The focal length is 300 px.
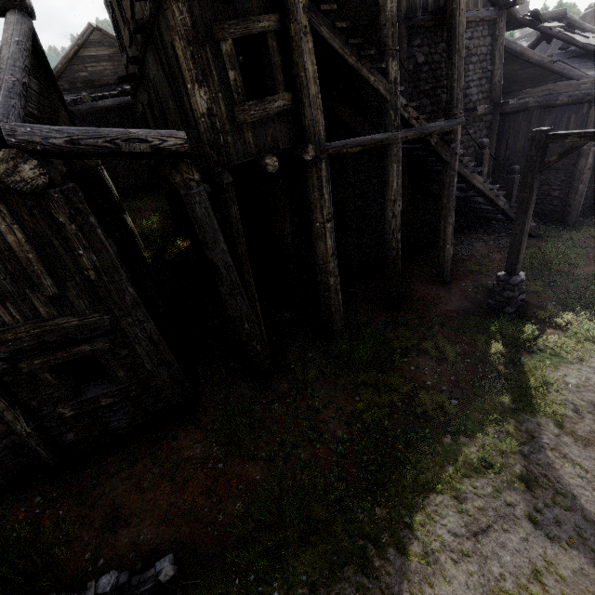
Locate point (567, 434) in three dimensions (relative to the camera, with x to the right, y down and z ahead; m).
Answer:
(4.81, 2.44, 5.30)

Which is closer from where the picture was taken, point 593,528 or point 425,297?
point 593,528

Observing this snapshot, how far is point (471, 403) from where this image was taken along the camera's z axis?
247 inches

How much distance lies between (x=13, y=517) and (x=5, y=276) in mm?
4249

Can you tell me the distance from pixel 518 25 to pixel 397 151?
43.7 ft

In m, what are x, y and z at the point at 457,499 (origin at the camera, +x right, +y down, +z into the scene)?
(2.49, 3.14, 4.62)

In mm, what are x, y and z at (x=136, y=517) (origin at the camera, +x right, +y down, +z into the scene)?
(-2728, 3718, 5031)

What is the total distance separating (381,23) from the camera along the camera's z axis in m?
6.50

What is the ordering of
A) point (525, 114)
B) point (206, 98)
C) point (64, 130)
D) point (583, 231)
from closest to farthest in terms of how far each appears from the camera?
point (64, 130), point (206, 98), point (583, 231), point (525, 114)

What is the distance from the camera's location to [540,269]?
10609 mm

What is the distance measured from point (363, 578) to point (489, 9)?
1600 centimetres

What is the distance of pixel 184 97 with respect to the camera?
568 cm

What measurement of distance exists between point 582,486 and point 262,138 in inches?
323

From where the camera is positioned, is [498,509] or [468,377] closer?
[498,509]

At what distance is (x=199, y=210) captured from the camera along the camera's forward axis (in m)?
5.56

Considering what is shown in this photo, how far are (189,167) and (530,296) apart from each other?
34.2 ft

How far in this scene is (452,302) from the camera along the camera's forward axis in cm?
968

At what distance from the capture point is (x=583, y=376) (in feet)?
20.5

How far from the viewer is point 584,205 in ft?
44.7

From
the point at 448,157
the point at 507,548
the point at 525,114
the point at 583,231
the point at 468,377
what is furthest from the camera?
the point at 525,114

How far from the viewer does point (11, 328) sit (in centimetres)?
493

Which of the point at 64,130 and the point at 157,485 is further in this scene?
the point at 157,485

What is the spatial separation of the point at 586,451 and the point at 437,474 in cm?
254
